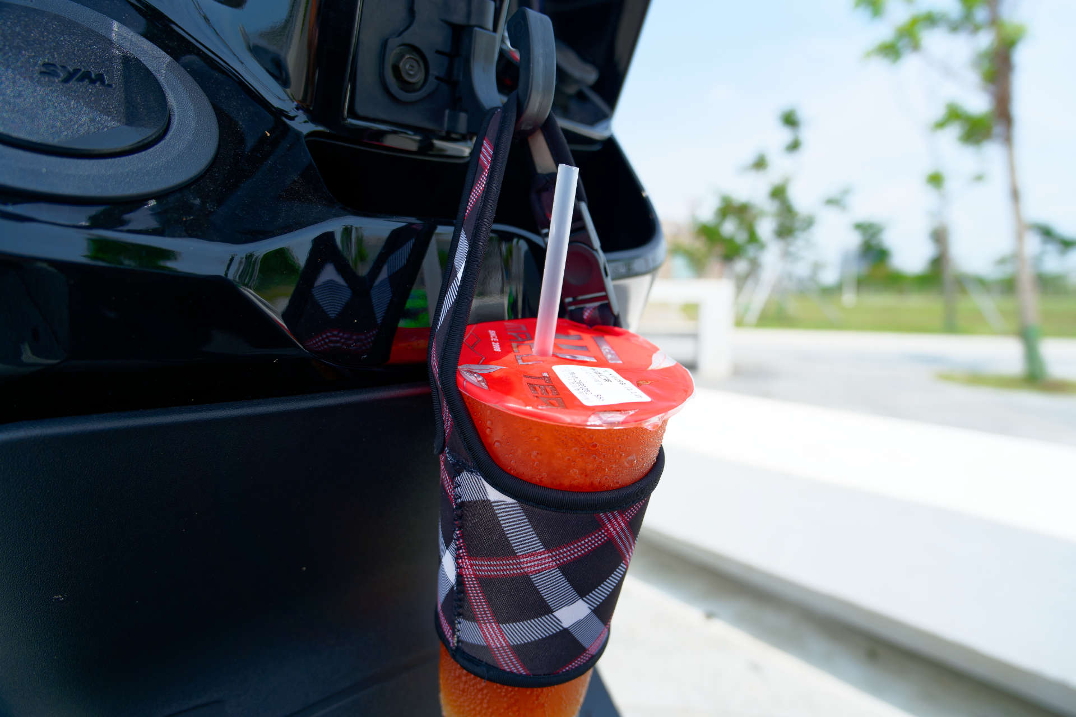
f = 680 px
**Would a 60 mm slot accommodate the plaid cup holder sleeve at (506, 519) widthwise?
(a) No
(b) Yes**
a

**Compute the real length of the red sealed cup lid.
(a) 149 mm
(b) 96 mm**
b

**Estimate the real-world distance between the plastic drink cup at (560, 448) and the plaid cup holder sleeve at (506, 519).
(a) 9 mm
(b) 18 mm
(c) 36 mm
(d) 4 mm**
c

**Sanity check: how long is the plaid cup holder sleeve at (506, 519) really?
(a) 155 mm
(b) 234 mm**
b

